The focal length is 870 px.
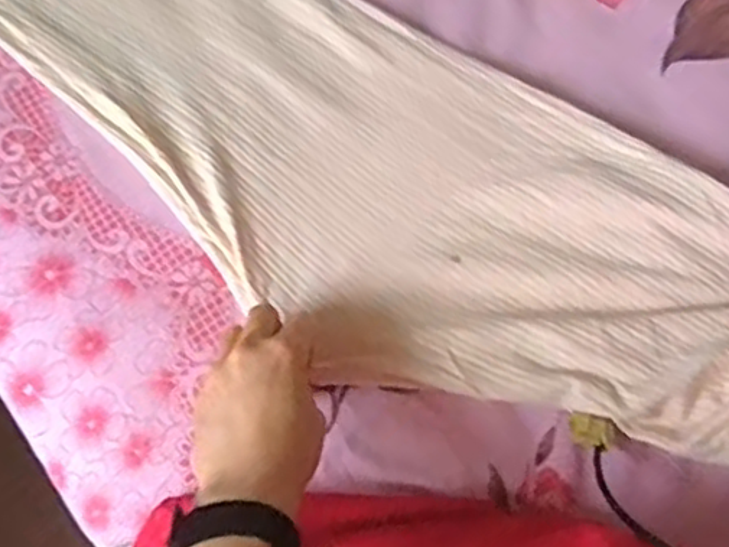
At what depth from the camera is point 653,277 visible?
0.609m

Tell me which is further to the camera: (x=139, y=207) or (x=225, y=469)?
(x=139, y=207)

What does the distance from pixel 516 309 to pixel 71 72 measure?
37.7 centimetres

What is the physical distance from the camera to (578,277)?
0.613m

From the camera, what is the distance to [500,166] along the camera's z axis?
0.645 meters

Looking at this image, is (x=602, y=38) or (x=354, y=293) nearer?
(x=354, y=293)

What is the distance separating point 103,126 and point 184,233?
0.346ft

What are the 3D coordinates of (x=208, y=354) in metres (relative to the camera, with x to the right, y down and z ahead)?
(-0.107, 0.055, 0.608)

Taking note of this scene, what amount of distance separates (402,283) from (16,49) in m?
0.347

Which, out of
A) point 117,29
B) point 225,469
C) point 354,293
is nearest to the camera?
point 225,469

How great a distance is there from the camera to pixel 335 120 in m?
0.664

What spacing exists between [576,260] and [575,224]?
27 mm

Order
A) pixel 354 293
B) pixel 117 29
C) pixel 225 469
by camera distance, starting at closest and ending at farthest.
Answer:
1. pixel 225 469
2. pixel 354 293
3. pixel 117 29

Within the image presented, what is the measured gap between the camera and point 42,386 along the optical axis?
1.996 feet

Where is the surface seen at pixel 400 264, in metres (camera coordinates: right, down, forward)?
(0.026, -0.007, 0.623)

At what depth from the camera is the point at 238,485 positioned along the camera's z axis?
472 mm

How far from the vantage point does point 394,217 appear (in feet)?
2.091

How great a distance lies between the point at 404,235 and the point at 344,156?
0.078m

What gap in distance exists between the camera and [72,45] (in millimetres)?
678

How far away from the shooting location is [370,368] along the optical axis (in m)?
0.590

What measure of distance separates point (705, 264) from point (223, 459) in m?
0.358

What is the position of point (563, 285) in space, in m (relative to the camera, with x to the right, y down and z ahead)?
(0.142, 0.008, 0.613)

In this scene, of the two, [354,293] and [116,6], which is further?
[116,6]
